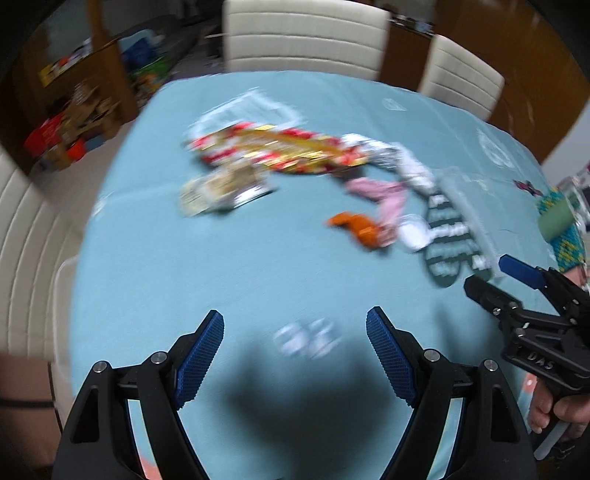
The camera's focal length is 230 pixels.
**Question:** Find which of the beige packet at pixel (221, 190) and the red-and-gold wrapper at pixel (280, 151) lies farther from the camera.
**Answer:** The red-and-gold wrapper

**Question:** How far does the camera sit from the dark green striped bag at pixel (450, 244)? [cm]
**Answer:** About 22.9cm

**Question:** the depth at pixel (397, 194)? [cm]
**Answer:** About 21.1cm

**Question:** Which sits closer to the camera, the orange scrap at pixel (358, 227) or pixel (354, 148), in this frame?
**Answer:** The orange scrap at pixel (358, 227)

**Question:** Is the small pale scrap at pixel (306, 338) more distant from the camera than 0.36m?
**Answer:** No

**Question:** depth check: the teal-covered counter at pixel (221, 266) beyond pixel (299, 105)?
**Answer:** No

